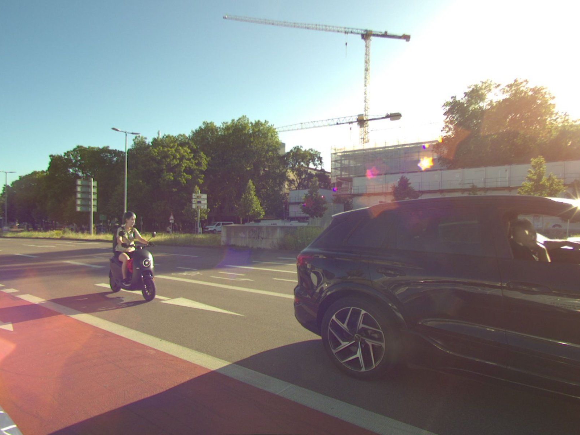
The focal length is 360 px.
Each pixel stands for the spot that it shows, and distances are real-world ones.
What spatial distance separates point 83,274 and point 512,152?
5962cm

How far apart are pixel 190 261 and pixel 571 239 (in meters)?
11.7

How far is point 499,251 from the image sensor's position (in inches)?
110

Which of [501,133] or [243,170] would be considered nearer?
[501,133]

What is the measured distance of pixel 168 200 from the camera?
6395 cm

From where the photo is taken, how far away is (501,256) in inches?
112

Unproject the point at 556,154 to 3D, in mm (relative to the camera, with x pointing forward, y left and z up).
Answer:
(47976, -33375, 7767)

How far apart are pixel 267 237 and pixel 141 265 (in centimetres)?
1013

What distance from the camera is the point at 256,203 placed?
4066 centimetres

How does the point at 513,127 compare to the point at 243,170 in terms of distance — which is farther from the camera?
the point at 243,170

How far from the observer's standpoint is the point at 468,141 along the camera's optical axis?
180 feet

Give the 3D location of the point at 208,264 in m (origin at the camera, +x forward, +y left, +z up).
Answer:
(12.40, 2.85, -1.58)

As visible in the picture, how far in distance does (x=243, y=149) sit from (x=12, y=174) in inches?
1692

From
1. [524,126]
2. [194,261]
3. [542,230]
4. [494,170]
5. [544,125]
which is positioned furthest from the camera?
[524,126]

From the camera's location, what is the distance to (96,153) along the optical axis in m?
72.8

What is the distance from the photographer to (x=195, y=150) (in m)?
69.4

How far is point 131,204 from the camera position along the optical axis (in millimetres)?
58119

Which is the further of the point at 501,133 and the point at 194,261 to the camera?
the point at 501,133

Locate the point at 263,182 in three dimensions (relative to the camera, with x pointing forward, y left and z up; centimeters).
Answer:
(7929, 599, 740)

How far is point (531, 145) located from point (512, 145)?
6494 millimetres

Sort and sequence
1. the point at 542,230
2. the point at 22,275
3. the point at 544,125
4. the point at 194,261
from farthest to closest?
the point at 544,125 → the point at 194,261 → the point at 22,275 → the point at 542,230

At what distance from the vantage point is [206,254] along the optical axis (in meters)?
16.0

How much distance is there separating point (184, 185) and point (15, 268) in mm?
51635
